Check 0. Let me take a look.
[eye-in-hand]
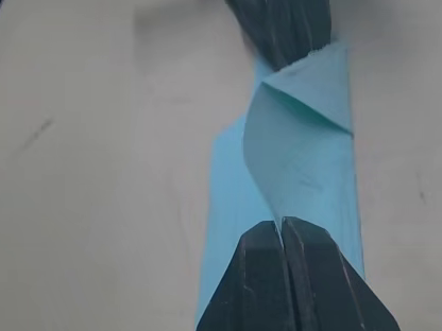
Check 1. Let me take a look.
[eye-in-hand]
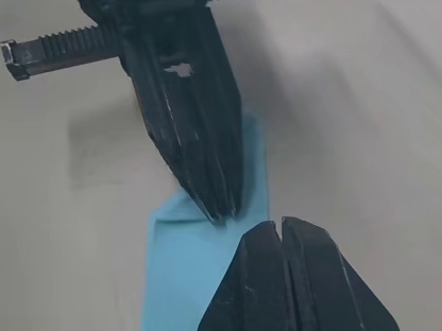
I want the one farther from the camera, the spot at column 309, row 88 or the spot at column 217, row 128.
spot at column 309, row 88
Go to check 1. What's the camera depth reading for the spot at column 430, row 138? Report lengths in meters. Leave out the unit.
0.155
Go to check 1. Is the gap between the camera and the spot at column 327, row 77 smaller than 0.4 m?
Yep
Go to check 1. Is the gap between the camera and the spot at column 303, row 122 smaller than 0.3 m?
Yep
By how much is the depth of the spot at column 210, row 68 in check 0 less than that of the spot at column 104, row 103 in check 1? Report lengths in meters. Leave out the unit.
0.035
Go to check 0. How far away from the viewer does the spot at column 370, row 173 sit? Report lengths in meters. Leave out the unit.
0.119
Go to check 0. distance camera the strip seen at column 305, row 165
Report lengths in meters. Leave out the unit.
0.122
